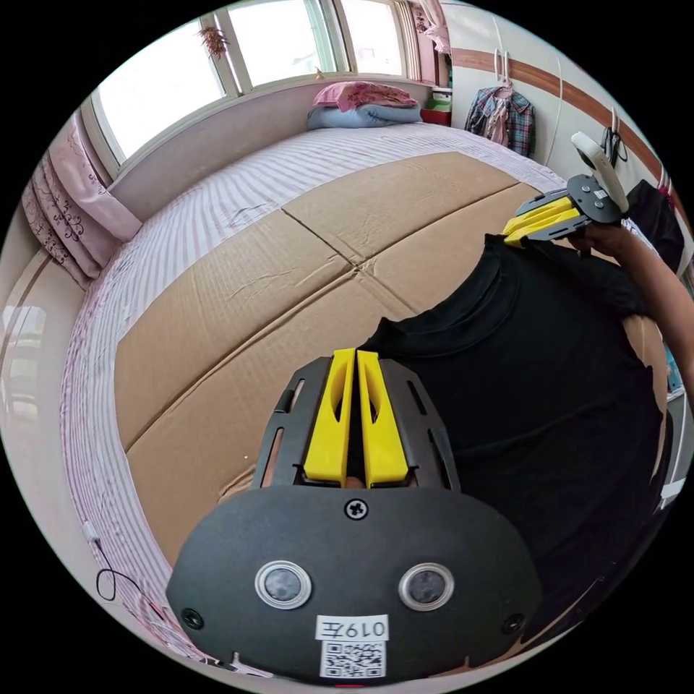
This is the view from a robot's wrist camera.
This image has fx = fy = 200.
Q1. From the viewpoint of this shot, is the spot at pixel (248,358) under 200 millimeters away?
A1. no

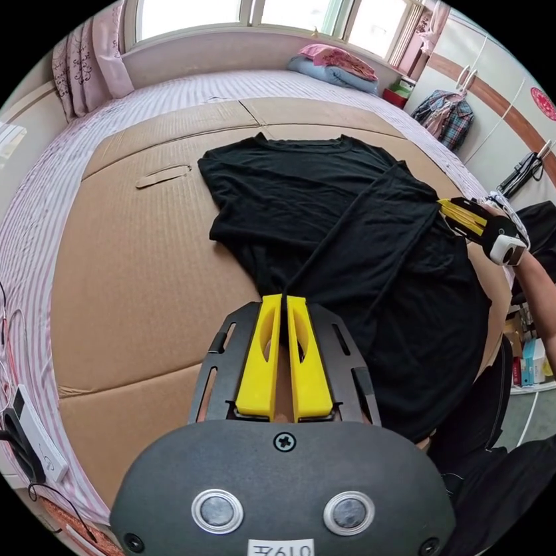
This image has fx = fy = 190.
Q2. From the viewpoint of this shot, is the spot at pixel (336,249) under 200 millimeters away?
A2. no

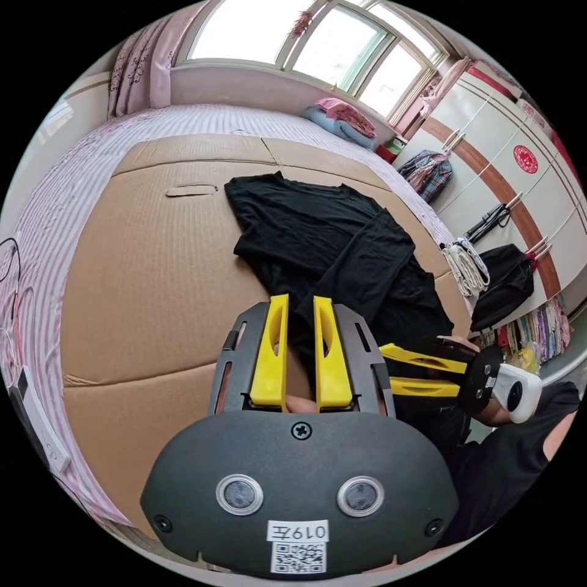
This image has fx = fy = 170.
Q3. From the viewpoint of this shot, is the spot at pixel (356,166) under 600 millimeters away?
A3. no

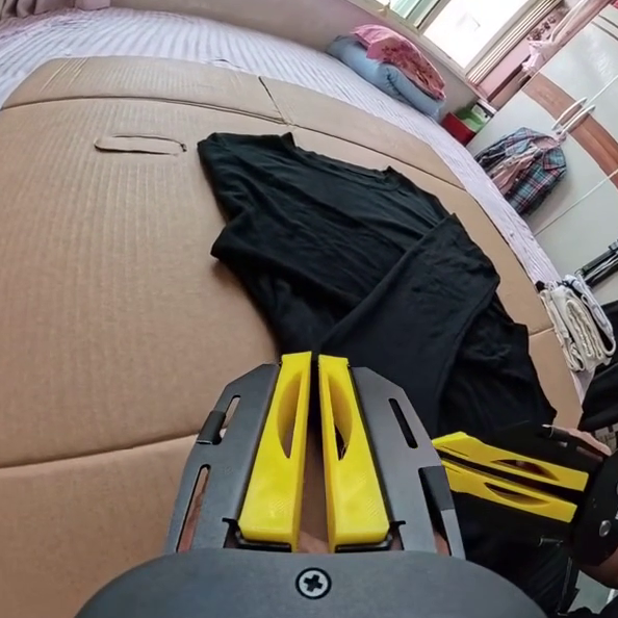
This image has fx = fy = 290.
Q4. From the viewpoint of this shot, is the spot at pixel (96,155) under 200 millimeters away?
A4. no

